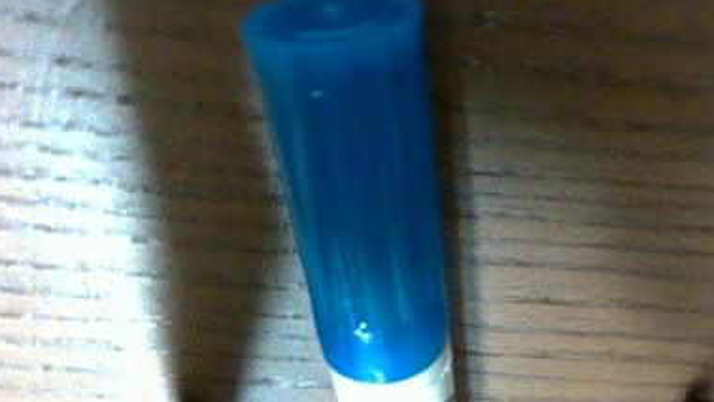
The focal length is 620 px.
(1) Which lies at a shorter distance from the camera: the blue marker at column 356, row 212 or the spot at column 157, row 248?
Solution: the blue marker at column 356, row 212
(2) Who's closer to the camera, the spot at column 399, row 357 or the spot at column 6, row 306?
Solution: the spot at column 399, row 357
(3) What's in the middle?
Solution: A blue cap, probably a marker's
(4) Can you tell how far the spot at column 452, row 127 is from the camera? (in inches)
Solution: 2.5 in
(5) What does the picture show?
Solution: A close-up of a blue-capped object with a white body, like a marker, lying on a wood-grain surface.
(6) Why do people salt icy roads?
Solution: Salt lowers the freezing point of water, which helps the ice melt.
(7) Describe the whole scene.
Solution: A shiny blue cap on a white body, probably a marker, lies on a brown wood-grain surface. Bright glare lights up the left side, with a dark shadow beside it. Small dark tips show at the bottom edge and lower right, likely the gripper's fingers.
